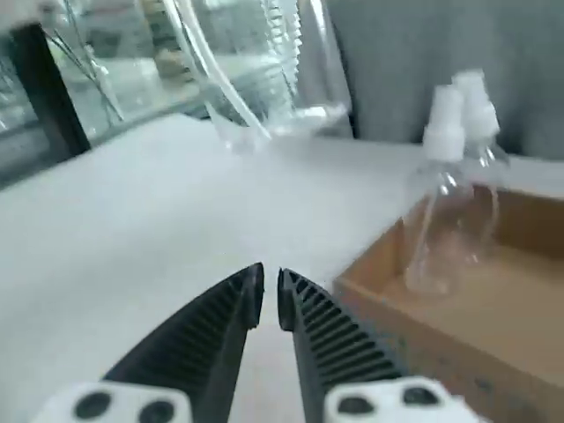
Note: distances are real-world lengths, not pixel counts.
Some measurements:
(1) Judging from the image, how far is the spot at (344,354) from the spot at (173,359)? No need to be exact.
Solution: 0.04 meters.
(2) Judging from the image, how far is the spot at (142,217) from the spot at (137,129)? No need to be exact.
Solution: 0.36 meters.
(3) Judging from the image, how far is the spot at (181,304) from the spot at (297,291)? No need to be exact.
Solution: 0.24 meters.
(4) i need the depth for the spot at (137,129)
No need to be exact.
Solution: 0.77 meters.
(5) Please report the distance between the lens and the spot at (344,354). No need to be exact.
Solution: 0.09 meters.
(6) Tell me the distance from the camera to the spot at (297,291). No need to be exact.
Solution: 0.12 meters.
